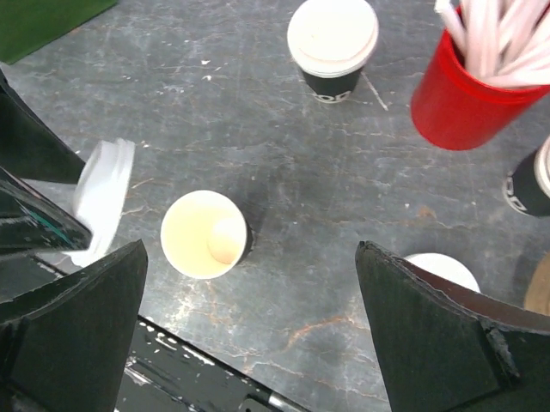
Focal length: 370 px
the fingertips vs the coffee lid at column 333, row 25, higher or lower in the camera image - Lower.
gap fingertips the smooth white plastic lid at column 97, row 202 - 11.0 centimetres.
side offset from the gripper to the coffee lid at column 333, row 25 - Right: 7.9 centimetres.
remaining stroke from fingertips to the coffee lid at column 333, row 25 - 29.0 centimetres.
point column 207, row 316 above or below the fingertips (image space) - Below.
